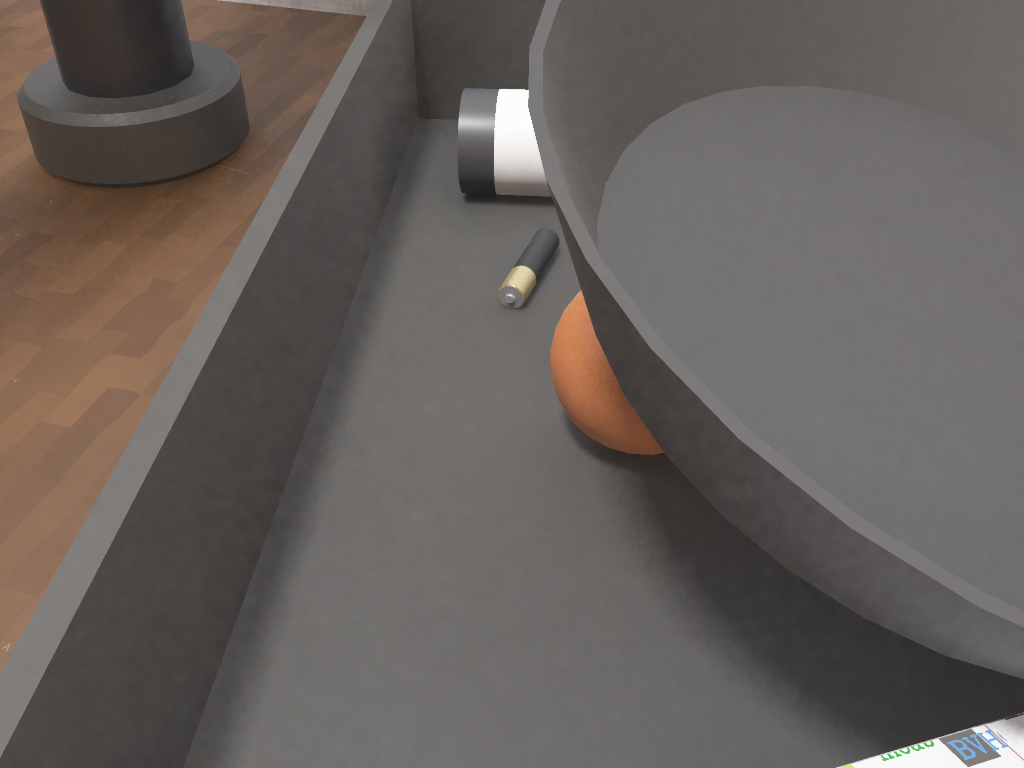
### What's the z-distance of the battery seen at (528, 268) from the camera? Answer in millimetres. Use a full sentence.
The battery seen at (528, 268) lies at roughly 386 millimetres from the camera.

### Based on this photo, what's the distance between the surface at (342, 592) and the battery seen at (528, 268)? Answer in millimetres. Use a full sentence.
The battery seen at (528, 268) lies at a distance from the surface at (342, 592) of about 156 millimetres.

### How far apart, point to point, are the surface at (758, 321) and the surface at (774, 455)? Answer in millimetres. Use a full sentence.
A straight line from the surface at (758, 321) to the surface at (774, 455) would be 86 millimetres long.

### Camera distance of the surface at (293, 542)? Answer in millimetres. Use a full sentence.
From the viewpoint of this photo, the surface at (293, 542) is 292 millimetres away.

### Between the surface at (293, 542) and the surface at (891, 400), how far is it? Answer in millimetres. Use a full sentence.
The surface at (293, 542) lies at a distance from the surface at (891, 400) of about 164 millimetres.

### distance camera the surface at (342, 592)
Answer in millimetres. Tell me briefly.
The surface at (342, 592) is at a depth of 277 millimetres.

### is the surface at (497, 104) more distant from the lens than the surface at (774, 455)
Yep.

